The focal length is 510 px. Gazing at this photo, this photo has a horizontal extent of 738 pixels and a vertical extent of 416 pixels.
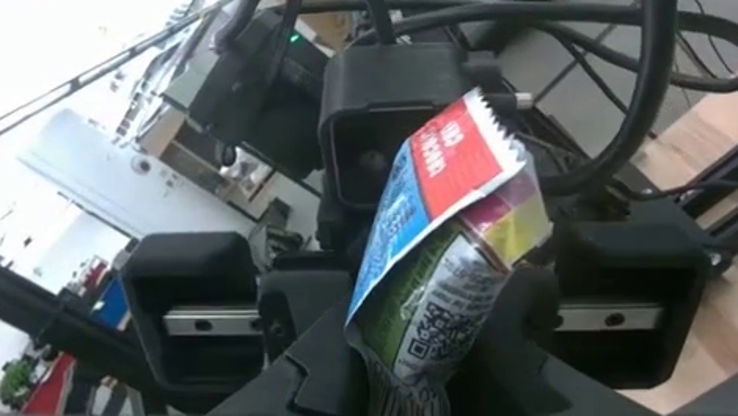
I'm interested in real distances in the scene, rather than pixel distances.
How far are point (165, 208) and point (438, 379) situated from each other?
378.4 centimetres

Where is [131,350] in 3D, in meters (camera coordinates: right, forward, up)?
(-0.218, 0.454, -0.131)

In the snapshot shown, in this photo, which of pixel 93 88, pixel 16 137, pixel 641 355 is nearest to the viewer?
pixel 641 355

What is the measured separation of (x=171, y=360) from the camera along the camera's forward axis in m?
0.181

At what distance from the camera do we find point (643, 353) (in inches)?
7.00

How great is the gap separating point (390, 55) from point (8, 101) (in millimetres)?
3766

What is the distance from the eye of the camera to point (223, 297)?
0.175 meters

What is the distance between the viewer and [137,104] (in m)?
3.726

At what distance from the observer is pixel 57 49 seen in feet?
10.964

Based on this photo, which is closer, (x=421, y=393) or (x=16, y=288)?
(x=421, y=393)

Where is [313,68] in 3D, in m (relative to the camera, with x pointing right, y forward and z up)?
(-0.024, 0.218, 0.059)

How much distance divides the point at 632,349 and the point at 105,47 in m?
4.165

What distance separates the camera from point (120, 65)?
3.646 meters

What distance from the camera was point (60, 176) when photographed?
10.816 ft

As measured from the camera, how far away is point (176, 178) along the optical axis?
11.972 ft

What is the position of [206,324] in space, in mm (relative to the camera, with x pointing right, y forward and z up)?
(-57, 177, -41)

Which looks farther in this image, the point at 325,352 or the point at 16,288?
the point at 16,288

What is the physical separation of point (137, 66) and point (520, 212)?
422.8 cm

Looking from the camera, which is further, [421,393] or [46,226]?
[46,226]

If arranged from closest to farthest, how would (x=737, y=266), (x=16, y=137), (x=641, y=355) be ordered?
(x=641, y=355)
(x=737, y=266)
(x=16, y=137)

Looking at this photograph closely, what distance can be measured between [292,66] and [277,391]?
175mm

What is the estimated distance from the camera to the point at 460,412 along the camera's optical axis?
86 mm

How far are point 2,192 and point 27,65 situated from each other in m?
0.934
